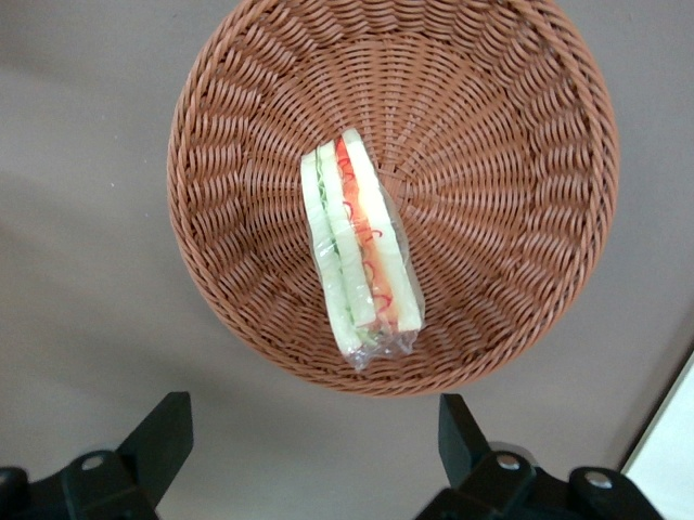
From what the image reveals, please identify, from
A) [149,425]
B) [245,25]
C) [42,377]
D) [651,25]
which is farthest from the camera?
[42,377]

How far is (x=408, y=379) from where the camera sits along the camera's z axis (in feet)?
1.01

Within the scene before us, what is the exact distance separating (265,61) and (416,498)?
1.306ft

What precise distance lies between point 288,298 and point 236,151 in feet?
0.40

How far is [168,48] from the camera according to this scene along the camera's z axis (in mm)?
312

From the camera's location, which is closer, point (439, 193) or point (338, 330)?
point (338, 330)

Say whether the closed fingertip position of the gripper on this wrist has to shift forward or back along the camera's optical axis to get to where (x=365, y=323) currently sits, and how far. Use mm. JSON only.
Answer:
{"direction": "forward", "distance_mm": 61}

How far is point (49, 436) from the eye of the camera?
414 mm

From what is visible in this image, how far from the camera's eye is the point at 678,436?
1.169 feet

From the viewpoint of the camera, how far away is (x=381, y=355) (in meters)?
0.23

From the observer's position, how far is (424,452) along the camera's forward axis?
1.260ft

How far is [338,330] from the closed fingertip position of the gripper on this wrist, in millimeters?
67

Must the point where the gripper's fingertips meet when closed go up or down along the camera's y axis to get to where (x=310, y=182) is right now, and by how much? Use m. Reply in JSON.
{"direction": "up", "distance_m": 0.108}

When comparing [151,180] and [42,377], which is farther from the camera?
[42,377]

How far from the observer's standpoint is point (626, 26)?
0.933 feet

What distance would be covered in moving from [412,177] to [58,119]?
0.28 meters

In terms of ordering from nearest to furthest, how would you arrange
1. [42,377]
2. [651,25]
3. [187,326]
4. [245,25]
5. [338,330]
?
[338,330] → [245,25] → [651,25] → [187,326] → [42,377]

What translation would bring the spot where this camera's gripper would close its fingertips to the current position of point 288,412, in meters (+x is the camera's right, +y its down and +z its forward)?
(-0.044, 0.082, 0.222)

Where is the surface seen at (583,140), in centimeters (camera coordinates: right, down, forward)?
(14.6, -7.8, 26.0)

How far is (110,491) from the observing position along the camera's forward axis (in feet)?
0.30

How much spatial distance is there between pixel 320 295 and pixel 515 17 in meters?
0.23

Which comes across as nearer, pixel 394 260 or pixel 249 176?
pixel 394 260

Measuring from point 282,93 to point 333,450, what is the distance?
312mm

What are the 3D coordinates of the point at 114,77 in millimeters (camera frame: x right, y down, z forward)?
(-181, -145, 321)

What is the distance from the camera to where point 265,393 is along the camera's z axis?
382 millimetres

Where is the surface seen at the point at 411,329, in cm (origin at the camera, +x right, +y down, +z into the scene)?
(3.3, 3.4, 22.5)

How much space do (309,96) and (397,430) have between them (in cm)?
29.1
